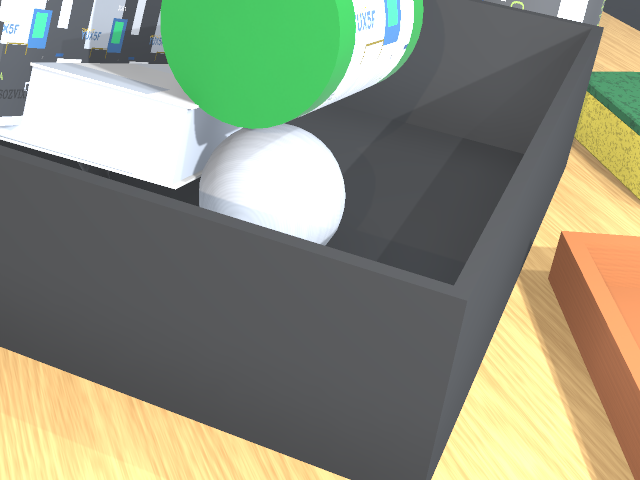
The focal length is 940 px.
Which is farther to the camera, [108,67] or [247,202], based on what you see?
[108,67]

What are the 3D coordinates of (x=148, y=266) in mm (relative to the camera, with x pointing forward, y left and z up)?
(278, 51, -8)

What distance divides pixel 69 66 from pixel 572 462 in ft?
0.74

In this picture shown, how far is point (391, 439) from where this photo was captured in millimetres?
272

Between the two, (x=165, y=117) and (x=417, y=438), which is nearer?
(x=417, y=438)

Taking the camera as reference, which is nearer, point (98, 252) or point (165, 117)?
point (98, 252)

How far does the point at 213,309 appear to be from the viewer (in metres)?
0.28

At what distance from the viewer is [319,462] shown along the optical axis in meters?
0.29

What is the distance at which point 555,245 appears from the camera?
420mm

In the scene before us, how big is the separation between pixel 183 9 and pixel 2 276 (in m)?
0.11

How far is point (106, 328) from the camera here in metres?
0.30

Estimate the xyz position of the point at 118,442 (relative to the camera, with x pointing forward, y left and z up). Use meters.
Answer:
(0.289, 0.062, -0.062)

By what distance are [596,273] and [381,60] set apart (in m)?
0.12

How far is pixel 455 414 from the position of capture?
303 millimetres

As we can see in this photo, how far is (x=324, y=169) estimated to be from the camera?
34.9 cm

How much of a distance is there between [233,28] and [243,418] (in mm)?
131

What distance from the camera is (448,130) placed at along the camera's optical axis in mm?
501

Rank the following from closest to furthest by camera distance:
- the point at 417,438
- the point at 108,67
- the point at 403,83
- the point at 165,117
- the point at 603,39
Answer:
the point at 417,438
the point at 165,117
the point at 108,67
the point at 403,83
the point at 603,39

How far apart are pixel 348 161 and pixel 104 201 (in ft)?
0.67

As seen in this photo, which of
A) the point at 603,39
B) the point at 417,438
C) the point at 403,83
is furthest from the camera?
the point at 603,39

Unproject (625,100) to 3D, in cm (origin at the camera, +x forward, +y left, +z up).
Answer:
(48.4, -15.7, 7.2)

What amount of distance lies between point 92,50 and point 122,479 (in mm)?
174

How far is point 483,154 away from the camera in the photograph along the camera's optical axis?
1.591ft
